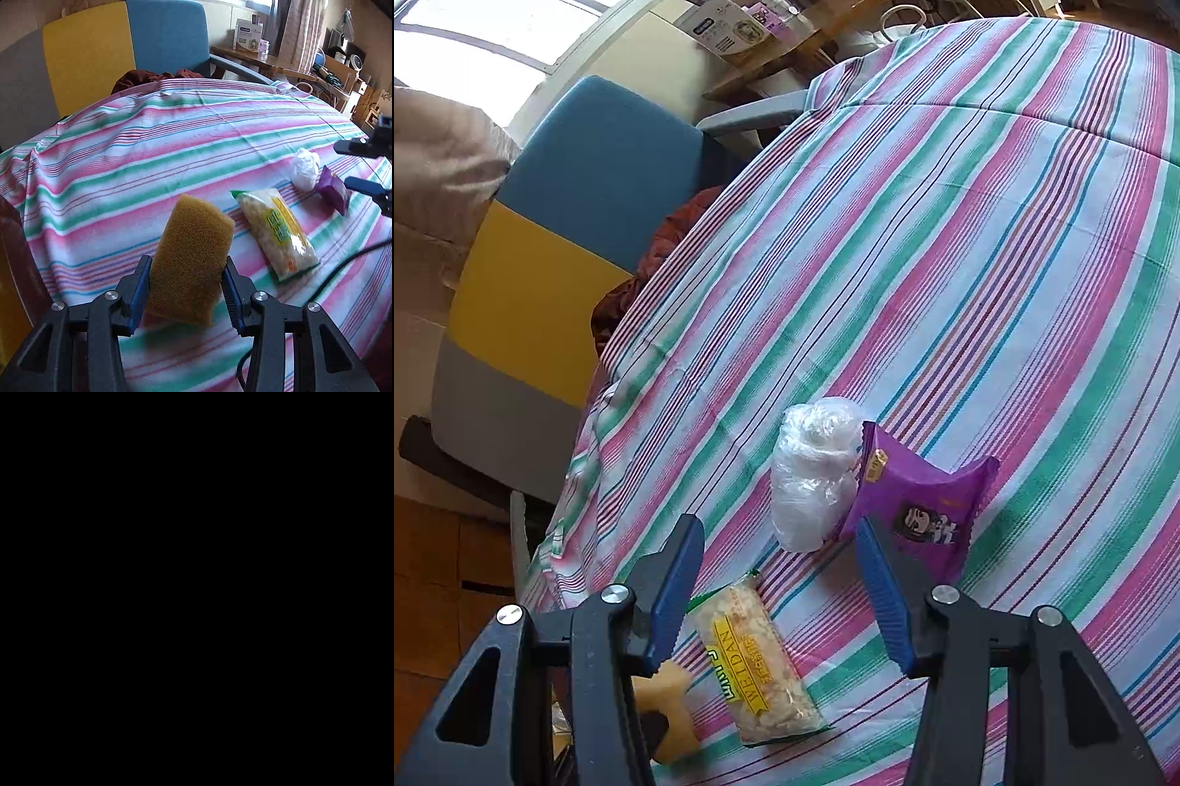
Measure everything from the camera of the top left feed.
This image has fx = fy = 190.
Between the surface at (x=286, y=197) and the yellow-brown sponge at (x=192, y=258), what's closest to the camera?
The yellow-brown sponge at (x=192, y=258) is closest.
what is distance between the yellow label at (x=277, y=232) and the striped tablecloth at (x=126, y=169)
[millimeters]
Somewhere around 187 mm.
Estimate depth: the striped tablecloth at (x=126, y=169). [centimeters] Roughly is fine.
Around 22 cm.
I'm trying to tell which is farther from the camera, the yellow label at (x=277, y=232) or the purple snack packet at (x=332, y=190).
The purple snack packet is the farther one.
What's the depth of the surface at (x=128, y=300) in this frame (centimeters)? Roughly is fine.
The camera is 6 cm from the surface at (x=128, y=300).
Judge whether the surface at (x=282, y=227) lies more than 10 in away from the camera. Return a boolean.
False
